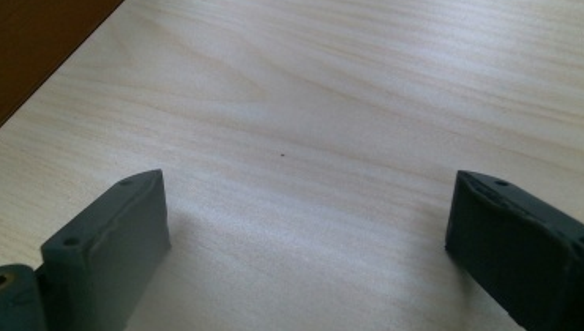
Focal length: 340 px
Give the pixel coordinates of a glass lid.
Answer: glass lid not found
What's the camera depth reading for the spot at [291, 38]? A rough figure will do.
Answer: about 16 cm
What's the range from the camera to the spot at [182, 312]? A rough figure will do.
Answer: about 10 cm
Which is closer to where the photo was taken from, the bare tabletop at [354, 98] or the spot at [63, 265]?
Answer: the spot at [63, 265]
